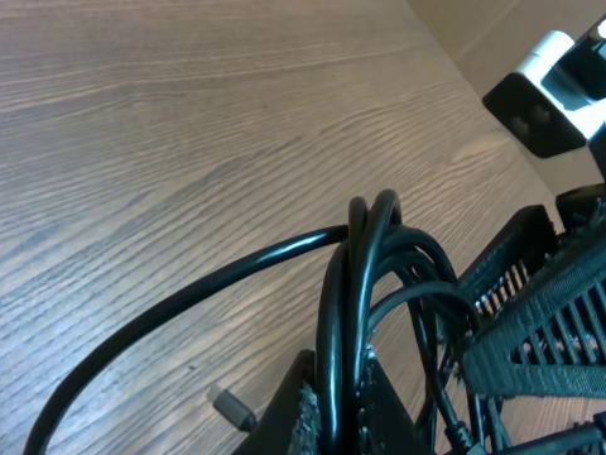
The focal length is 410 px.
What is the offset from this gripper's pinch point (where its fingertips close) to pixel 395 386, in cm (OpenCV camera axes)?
(8.0, 11.6, 28.6)

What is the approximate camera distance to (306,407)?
7.0cm

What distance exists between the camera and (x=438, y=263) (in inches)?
5.07

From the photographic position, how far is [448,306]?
0.426 feet

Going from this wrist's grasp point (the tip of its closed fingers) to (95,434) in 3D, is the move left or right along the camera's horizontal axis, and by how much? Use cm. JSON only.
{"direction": "left", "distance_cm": 13.3}

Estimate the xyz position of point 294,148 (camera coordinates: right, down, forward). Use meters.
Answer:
(-0.008, -0.087, 0.456)

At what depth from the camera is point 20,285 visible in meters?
0.28

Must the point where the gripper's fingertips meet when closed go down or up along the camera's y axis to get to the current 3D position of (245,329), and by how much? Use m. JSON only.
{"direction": "down", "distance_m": 0.048}

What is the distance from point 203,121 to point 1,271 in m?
0.21

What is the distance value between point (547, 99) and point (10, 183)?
1.081ft

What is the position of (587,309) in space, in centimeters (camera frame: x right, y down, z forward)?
(8.7, 2.5, 11.7)

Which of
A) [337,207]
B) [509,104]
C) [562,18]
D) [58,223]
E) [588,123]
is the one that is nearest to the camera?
[588,123]

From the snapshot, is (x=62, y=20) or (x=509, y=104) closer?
(x=509, y=104)

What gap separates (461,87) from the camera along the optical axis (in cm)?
76.1

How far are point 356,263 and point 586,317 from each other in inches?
3.29

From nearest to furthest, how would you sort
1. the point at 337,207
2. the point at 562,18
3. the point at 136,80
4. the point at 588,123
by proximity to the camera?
the point at 588,123 < the point at 136,80 < the point at 337,207 < the point at 562,18

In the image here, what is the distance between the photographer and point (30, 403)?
0.825ft

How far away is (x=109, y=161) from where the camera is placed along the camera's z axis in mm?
343

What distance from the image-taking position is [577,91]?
0.441 feet

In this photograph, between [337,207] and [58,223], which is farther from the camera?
[337,207]

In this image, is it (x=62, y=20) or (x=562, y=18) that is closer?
(x=62, y=20)

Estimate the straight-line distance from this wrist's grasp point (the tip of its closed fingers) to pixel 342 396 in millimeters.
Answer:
19

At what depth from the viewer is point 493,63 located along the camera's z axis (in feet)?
2.45

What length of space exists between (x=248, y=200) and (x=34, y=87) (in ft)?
0.61

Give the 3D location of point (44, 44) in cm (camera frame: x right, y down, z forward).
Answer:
(-21.3, -15.2, 36.1)

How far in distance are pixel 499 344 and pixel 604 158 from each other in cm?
9.5

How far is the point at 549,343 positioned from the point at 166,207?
0.986ft
